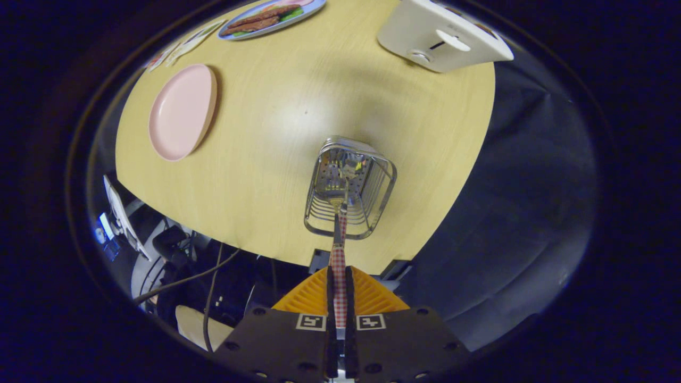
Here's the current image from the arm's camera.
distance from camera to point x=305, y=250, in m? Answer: 0.323 m
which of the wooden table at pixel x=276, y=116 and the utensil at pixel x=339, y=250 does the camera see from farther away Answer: the wooden table
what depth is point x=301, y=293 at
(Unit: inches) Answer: 3.6 in
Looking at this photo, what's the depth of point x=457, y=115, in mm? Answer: 222 mm
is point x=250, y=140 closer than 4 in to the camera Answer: no
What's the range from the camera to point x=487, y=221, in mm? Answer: 512 mm
